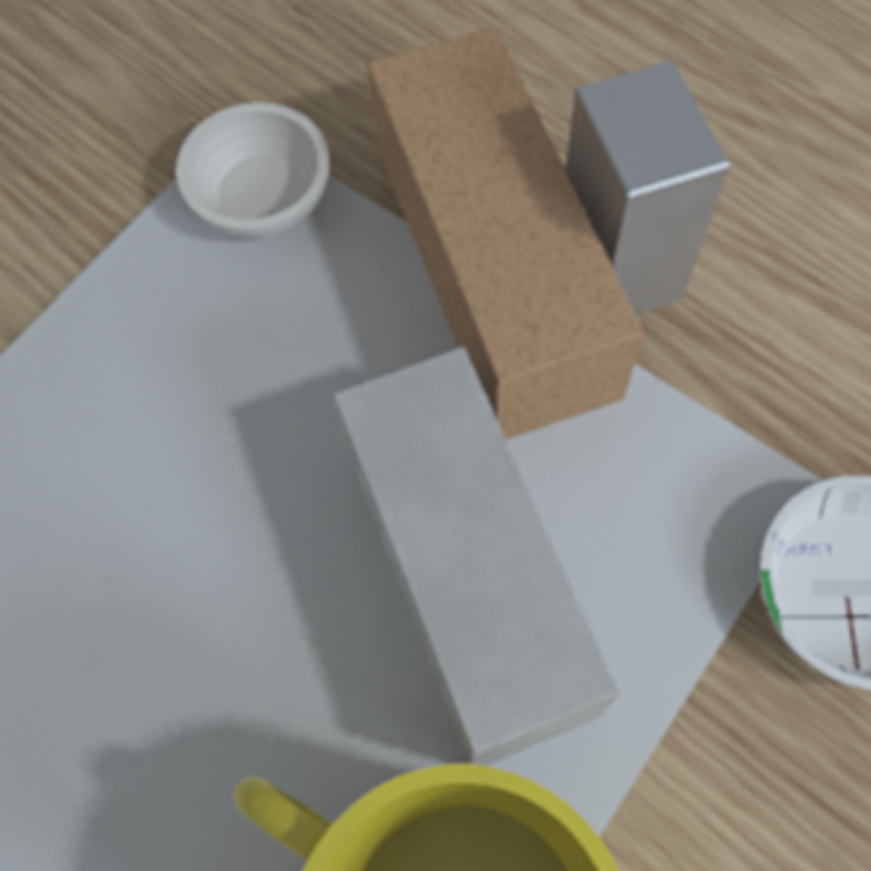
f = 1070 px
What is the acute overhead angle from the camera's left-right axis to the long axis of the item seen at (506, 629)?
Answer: 69 degrees
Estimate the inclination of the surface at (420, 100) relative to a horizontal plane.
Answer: 0 degrees
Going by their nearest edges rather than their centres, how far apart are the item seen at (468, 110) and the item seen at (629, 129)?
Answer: 0.004 m
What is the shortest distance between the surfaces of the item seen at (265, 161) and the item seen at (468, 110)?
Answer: 0.022 m
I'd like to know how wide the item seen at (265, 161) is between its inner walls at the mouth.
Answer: 0.053 m
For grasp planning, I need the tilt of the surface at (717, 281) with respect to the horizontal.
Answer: 0 degrees
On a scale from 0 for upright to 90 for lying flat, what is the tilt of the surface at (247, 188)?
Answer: 90 degrees
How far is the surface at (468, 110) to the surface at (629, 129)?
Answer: 0.071 m
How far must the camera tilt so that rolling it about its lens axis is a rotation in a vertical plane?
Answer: 68 degrees
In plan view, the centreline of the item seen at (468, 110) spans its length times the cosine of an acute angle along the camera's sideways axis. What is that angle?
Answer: 71 degrees
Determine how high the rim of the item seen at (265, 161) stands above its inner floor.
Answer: 0.018 m
